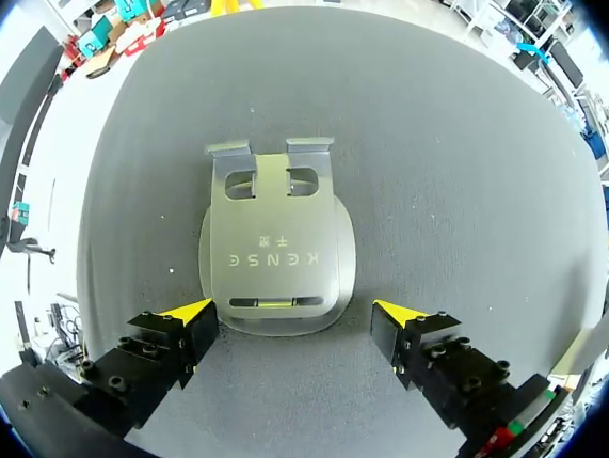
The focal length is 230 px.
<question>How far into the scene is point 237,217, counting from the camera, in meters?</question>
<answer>0.10 meters</answer>
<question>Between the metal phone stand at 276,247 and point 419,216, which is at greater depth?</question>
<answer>point 419,216</answer>
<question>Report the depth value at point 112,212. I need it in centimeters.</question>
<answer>11 centimeters</answer>
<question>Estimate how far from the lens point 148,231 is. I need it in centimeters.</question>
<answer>11 centimeters</answer>
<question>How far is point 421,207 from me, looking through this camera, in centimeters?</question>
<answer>12 centimeters</answer>
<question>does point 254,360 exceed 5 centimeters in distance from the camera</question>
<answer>yes</answer>
